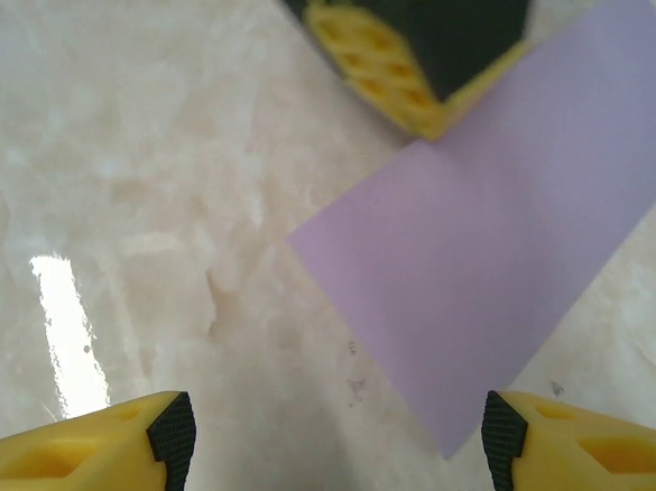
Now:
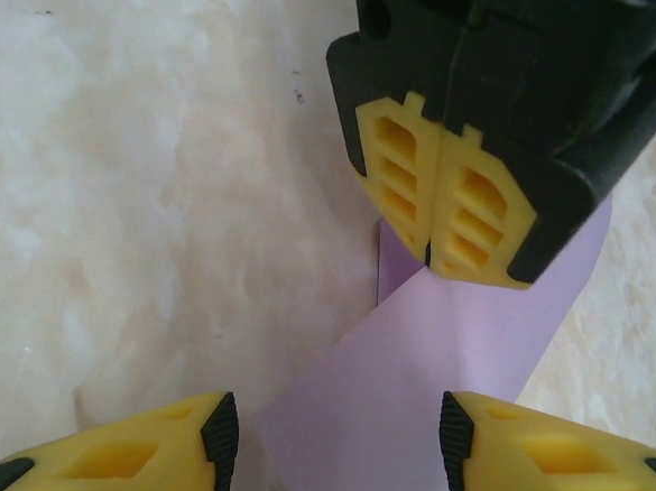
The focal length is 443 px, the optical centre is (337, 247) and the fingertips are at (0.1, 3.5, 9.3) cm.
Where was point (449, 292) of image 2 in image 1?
[452, 156]
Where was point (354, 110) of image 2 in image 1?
[309, 26]
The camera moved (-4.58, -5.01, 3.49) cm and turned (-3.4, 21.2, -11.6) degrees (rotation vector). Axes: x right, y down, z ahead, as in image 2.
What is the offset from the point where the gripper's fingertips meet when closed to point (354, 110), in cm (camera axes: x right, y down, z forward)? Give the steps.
In image 1: (309, 26)
Lens distortion: small
Without the rotation = (309, 26) rotated by (3.4, -21.2, 11.6) degrees = (185, -46)
Shift in x = 185 - 354 = -169 px
Pixels from centre = 185 - 337 = -152 px
Depth = (focal length * move right - pixels from centre * move ahead) / shift = (443 * (-4.58) - (-152) * 3.49) / (-169) = (-2028.94 - (-530.48)) / (-169) = -1498.46 / (-169) = 8.9 cm
Right of the camera = (x - centre x) * depth / focal length = (354 - 337) * 8.9 / 443 = 0.3 cm
Down from the camera = (y - centre y) * depth / focal length = (110 - 247) * 8.9 / 443 = -2.8 cm
From the fingertips = (right, down, depth) - fingertips = (0.3, -2.8, 8.9) - (0.1, 3.5, 9.3) = (0.2, -6.3, -0.4) cm
Would closing now pinch that exact spot? no
